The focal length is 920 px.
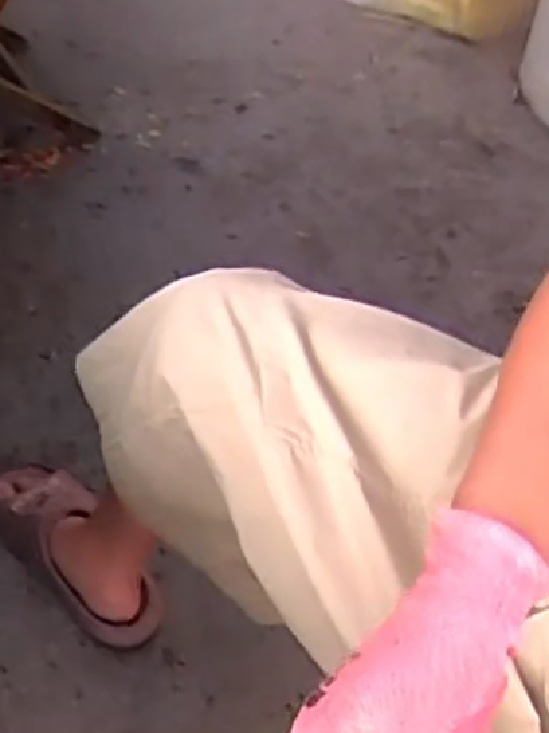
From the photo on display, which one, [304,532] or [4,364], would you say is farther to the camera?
[4,364]

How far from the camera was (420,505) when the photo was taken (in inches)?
21.63

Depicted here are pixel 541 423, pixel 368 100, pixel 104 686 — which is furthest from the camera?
pixel 368 100

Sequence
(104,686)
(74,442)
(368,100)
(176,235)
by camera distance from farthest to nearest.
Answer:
(368,100) → (176,235) → (74,442) → (104,686)

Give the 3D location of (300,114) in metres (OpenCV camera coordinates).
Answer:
(0.037, -0.374, 1.414)

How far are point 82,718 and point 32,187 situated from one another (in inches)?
27.66

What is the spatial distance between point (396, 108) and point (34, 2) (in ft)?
1.89

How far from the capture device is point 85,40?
1.42 metres

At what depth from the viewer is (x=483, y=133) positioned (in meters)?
1.39

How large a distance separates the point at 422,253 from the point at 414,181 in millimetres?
126

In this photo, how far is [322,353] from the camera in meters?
0.59

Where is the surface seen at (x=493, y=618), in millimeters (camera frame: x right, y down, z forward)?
(77, 88, 322)

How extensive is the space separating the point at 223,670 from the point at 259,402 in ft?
1.59

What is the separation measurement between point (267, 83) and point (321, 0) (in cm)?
20.8

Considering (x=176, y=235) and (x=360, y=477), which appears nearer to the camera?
(x=360, y=477)

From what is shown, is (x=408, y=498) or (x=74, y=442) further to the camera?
(x=74, y=442)

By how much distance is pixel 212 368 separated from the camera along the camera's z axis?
610 mm

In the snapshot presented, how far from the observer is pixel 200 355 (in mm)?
620

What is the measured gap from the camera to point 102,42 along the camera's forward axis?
142.7 cm

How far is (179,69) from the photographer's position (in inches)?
54.95

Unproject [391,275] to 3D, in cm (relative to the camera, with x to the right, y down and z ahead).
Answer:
(15.6, -12.0, 126.1)

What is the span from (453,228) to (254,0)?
0.55 metres

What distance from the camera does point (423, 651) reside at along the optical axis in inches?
12.29
